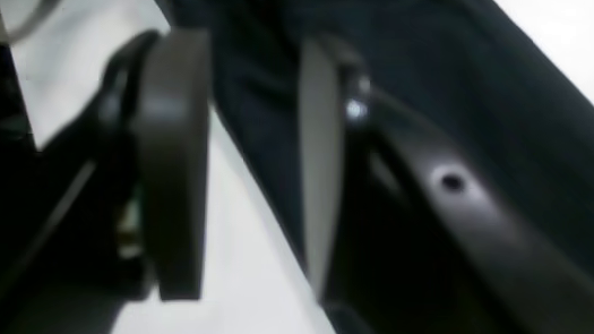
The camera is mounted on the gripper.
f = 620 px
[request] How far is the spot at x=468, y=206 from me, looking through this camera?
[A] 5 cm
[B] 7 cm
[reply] B
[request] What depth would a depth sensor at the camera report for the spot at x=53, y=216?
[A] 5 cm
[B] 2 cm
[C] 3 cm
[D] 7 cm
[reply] D
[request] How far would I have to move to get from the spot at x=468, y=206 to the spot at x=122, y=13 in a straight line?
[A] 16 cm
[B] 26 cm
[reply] B
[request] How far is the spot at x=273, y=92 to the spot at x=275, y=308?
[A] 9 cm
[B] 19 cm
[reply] A
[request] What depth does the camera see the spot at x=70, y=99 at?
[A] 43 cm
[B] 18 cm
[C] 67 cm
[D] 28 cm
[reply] D
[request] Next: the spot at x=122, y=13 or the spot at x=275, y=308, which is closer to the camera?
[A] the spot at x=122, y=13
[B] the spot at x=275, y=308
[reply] B
